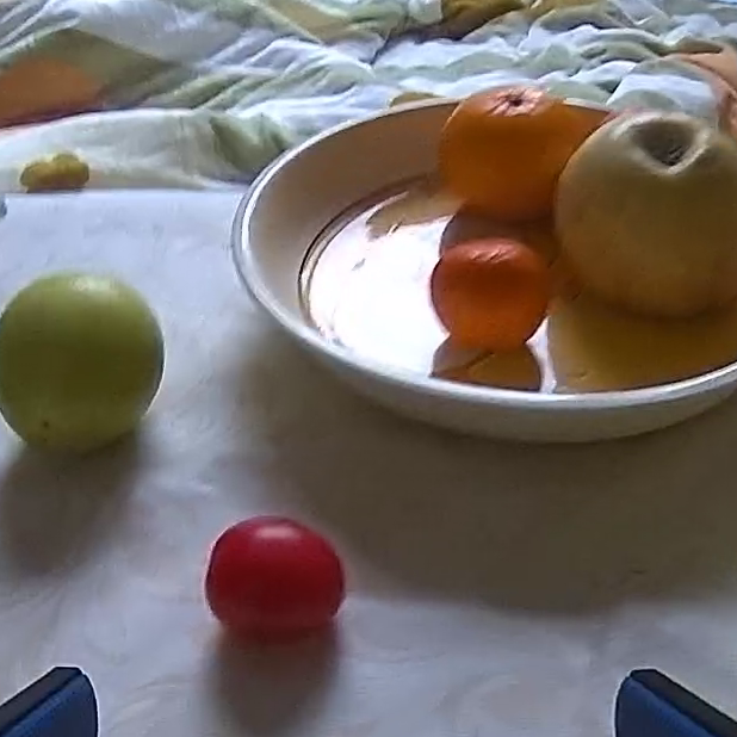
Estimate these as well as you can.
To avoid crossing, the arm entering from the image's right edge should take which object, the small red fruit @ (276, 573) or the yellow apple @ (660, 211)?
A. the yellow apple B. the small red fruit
A
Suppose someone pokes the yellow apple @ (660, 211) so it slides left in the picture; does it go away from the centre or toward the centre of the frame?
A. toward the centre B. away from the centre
A
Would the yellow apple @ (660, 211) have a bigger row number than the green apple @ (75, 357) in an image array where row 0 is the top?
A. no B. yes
A
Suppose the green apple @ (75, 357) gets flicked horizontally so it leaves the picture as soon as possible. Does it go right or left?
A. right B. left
B
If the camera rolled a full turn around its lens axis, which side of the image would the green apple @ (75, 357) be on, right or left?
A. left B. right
A
